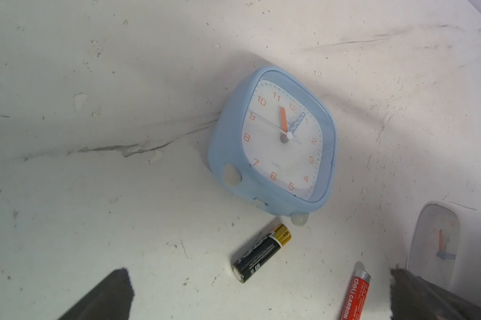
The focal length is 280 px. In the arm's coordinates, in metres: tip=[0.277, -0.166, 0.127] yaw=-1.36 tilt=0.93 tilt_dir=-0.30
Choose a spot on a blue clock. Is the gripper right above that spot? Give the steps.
Blue clock: pixel (273, 136)
Where the gripper would land: (173, 256)
Offset right in the picture ~ 0.054 m
Offset up in the picture ~ 0.074 m
Picture right, in the arm's axes = (cos(yaw), sin(yaw)) = (cos(-1.36), sin(-1.36)) = (0.209, -0.978)
Picture up, in the arm's axes = (-sin(yaw), cos(yaw)) = (0.978, 0.209)
Move = offset right * picture right + offset up * picture up = 0.054 * (0.209, -0.978) + 0.074 * (0.978, 0.209) = (0.084, -0.037) m
Goal = tip + move = (0.277, -0.166) + (0.084, -0.037) = (0.361, -0.203) m
Length of the move = sqrt(0.084**2 + (-0.037)**2) = 0.092 m
Lined up (within 0.02 m)? 0.092 >= 0.02, so no
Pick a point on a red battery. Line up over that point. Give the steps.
Red battery: pixel (358, 284)
Where the gripper would land: (173, 256)
Offset right in the picture ~ 0.163 m
Offset up in the picture ~ -0.031 m
Picture right, in the arm's axes = (cos(yaw), sin(yaw)) = (cos(-1.36), sin(-1.36)) = (0.209, -0.978)
Picture up, in the arm's axes = (-sin(yaw), cos(yaw)) = (0.978, 0.209)
Move = offset right * picture right + offset up * picture up = 0.163 * (0.209, -0.978) + (-0.031) * (0.978, 0.209) = (0.004, -0.166) m
Goal = tip + move = (0.277, -0.166) + (0.004, -0.166) = (0.281, -0.332) m
Length of the move = sqrt(0.004**2 + (-0.166)**2) = 0.166 m
Lined up before moving (within 0.02 m)? 0.166 >= 0.02, so no
